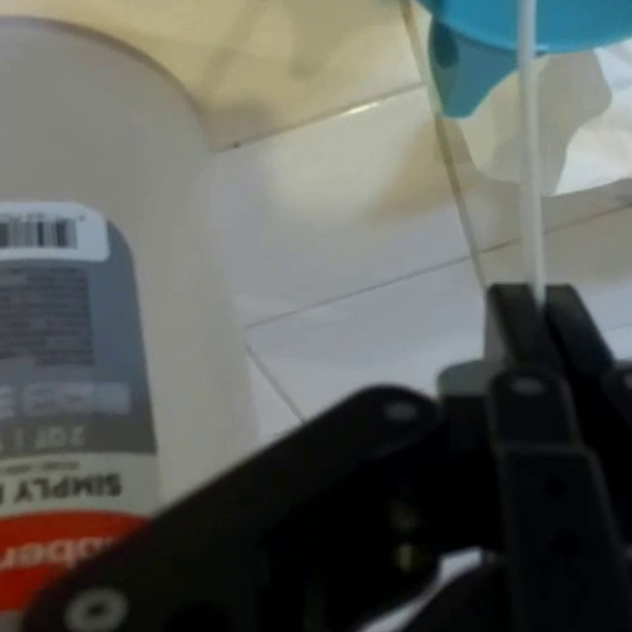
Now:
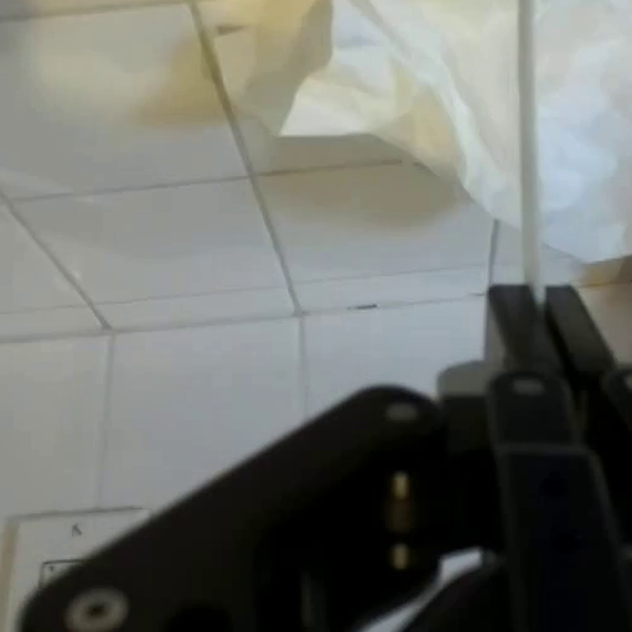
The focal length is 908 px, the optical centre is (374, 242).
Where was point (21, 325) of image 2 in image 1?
hidden
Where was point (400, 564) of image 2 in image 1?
on the gripper
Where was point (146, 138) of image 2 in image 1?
[372, 236]
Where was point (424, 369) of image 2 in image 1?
out of view
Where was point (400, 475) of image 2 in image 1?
on the gripper
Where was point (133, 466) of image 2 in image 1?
hidden
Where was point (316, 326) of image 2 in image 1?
hidden
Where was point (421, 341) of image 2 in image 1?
out of view
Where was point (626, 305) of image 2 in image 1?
out of view
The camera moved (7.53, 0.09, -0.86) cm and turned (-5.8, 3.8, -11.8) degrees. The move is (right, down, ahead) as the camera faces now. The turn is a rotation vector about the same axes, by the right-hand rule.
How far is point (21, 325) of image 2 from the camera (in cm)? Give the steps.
In image 1: hidden, so can't triangulate
Estimated depth ≈ 52.8 cm
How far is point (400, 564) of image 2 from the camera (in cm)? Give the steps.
In image 1: it moves with the camera, so can't triangulate
Estimated depth ≈ 12.2 cm
